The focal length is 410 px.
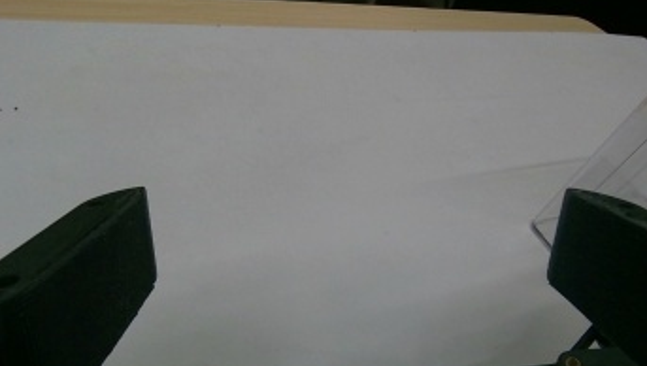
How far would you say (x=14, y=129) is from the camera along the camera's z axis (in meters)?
0.23

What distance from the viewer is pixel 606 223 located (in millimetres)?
81

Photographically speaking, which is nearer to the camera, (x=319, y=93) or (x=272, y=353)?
(x=272, y=353)

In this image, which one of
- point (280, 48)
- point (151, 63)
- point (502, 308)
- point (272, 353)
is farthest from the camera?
point (280, 48)

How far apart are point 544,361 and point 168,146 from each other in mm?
234

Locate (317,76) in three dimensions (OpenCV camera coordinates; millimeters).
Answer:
(-4, -85, 330)

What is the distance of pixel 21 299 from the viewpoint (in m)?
0.05

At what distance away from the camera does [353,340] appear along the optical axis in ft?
0.61

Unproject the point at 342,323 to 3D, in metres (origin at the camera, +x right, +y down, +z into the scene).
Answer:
(0.009, 0.066, 0.190)

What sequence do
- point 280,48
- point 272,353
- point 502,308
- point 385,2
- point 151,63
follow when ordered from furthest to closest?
point 385,2
point 280,48
point 151,63
point 502,308
point 272,353

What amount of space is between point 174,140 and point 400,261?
0.15m

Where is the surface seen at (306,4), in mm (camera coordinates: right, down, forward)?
(-18, -195, 454)

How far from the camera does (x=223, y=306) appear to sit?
18.3 centimetres

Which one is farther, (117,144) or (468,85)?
(468,85)

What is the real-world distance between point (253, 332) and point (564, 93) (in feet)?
1.26

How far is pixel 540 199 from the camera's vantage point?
11.19 inches

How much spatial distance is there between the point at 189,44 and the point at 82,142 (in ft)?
0.42

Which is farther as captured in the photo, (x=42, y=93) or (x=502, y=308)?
(x=42, y=93)

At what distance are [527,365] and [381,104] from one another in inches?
8.01

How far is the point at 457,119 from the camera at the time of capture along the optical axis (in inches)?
12.96

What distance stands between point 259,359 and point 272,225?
7.2 centimetres

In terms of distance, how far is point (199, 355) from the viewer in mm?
167

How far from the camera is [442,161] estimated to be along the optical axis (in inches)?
11.39
